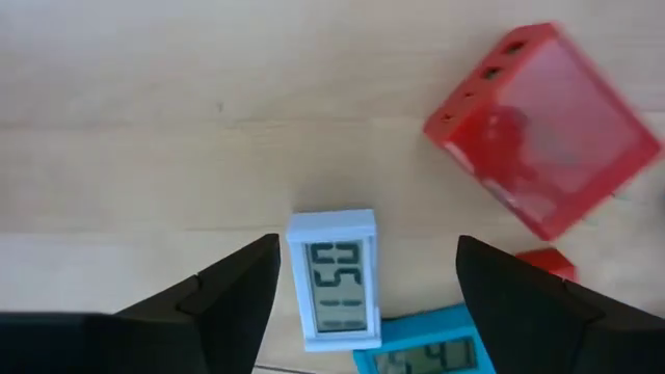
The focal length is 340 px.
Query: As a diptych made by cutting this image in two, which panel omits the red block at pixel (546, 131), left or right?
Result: left
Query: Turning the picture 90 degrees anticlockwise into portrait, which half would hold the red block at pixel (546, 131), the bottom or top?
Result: top
